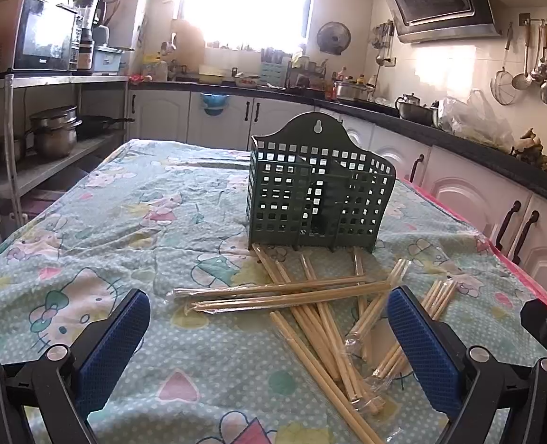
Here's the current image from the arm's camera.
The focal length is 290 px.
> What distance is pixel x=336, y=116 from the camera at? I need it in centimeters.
152.5 cm.
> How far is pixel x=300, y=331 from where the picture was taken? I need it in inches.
9.4 in.
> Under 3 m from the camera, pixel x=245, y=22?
Yep.
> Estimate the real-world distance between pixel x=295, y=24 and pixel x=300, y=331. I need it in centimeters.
258.0 cm.
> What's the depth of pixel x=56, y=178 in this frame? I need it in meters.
1.091 m.
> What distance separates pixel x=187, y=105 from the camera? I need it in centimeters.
170.5 cm.
